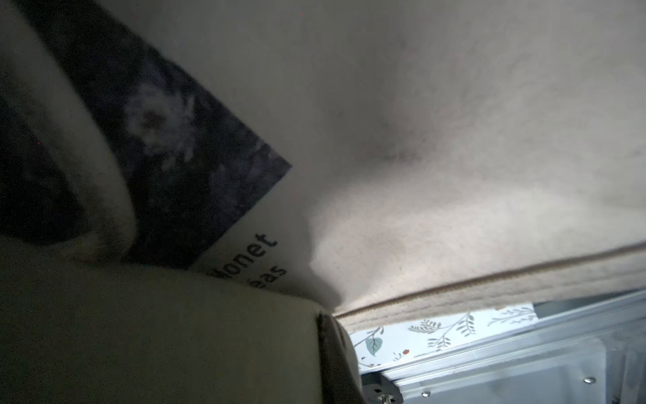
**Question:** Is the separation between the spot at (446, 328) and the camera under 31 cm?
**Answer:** yes

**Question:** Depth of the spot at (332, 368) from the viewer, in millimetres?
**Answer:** 66 mm or so.

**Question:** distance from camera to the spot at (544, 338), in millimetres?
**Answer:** Around 187 mm.

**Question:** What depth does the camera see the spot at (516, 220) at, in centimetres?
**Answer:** Estimated at 6.6 cm.

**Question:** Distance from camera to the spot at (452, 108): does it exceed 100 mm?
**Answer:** no

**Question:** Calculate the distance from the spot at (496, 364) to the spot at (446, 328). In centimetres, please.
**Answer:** Estimated: 9.1 cm.

